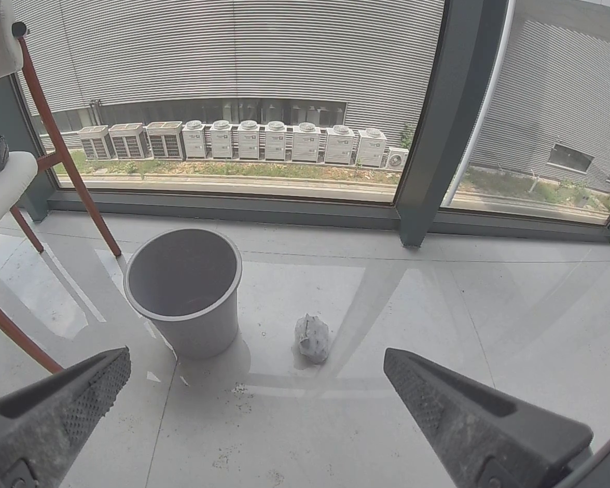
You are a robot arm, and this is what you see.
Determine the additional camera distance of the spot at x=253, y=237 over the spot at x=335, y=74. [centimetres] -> Around 15.3 cm, I think.
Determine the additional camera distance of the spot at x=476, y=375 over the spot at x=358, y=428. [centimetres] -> Around 9.0 cm, I think.
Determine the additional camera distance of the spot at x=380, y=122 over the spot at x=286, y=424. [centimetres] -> Around 26.6 cm, I think.
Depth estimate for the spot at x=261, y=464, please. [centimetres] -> About 35.2 cm.
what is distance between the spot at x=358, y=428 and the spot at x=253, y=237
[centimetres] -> Around 51.7 cm, point to point.
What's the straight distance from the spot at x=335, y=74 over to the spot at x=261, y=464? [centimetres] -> Around 79.1 cm.
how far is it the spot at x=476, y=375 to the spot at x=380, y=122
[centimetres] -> 63.7 cm
